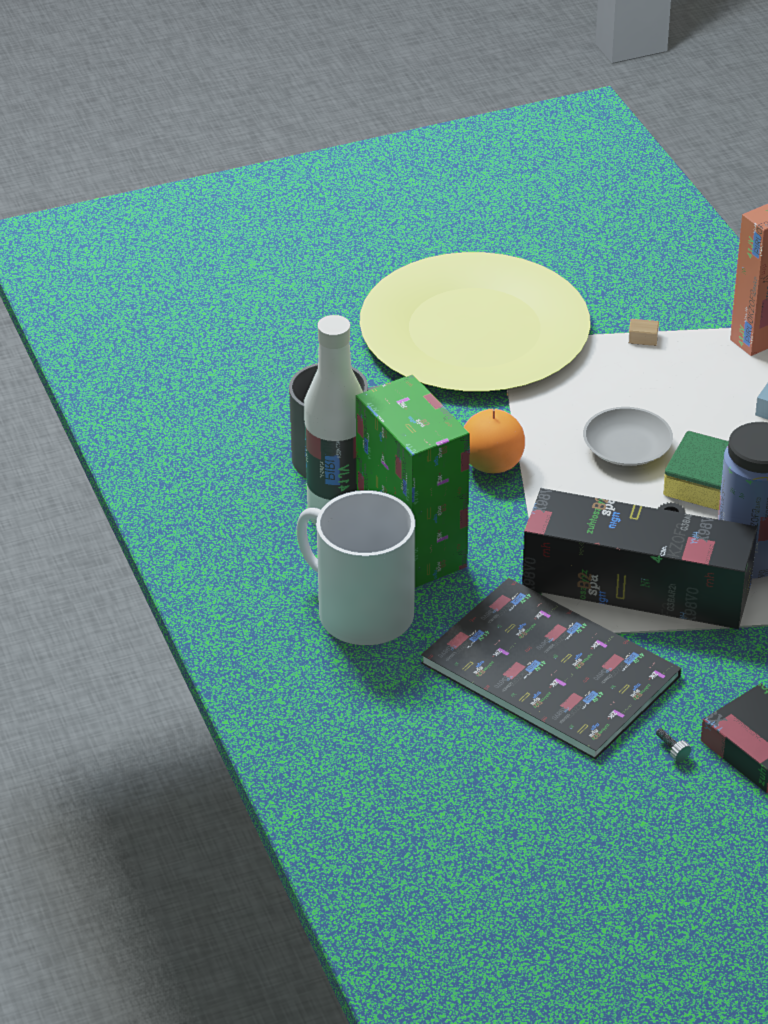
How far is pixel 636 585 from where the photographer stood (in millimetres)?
2577

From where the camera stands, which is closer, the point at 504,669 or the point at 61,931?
the point at 504,669

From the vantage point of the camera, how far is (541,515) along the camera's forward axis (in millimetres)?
2590

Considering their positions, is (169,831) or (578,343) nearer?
(578,343)

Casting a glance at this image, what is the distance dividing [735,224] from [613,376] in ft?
5.026

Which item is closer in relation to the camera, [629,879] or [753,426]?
[629,879]

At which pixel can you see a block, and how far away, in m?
(643, 332), 2.900 m

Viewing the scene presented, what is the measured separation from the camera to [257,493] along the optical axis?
2.734m

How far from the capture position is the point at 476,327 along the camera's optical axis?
9.610 ft

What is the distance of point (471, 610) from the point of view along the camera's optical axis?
101.79 inches

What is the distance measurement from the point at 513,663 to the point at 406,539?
0.503 ft

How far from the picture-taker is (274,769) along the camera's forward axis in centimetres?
244.7

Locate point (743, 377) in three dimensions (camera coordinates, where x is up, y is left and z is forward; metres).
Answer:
(0.141, -0.377, 2.868)

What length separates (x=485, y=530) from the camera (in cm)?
269.0

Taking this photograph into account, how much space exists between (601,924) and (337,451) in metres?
0.562

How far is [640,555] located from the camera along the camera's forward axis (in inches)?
100.45

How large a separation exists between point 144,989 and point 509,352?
2.881ft

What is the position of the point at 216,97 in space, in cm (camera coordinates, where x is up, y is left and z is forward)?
(70.1, 28.3, 462.6)
